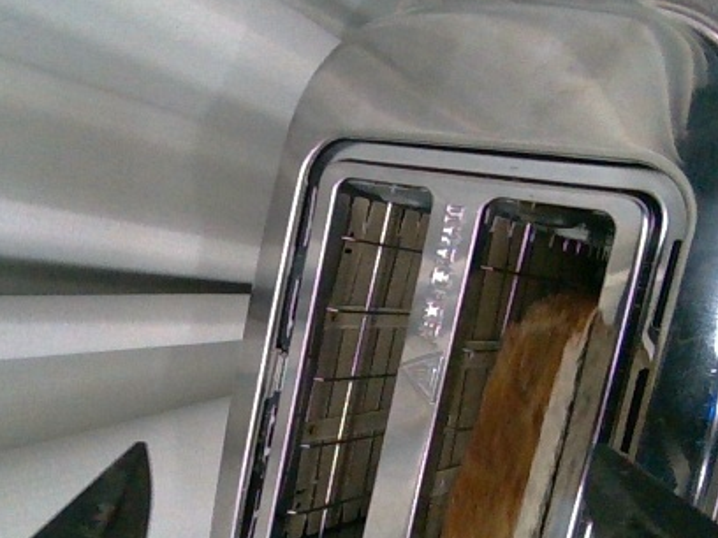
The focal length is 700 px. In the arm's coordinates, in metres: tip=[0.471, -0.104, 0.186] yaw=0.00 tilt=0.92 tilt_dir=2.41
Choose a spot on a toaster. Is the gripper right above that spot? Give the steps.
Toaster: at (493, 155)
Where the gripper would land: (602, 411)
Gap right in the image ≈ -0.028 m
Gap up in the image ≈ 0.067 m
Image right, in the arm's axes = (cos(yaw), sin(yaw)) = (cos(0.00), sin(0.00)) = (1.000, 0.000)
Image up, in the arm's axes = (-sin(yaw), cos(yaw)) = (0.000, 1.000)
Move = gap right × image right + gap up × image up = -0.028 × (1.000, 0.000) + 0.067 × (0.000, 1.000) = (-0.028, 0.067) m
Goal = tip + move = (0.471, -0.104) + (-0.028, 0.067) = (0.443, -0.037) m
Distance to move = √((-0.028)² + 0.067²) = 0.073 m
Lined up (within 0.02 m)? 0.073 ≥ 0.02, so no
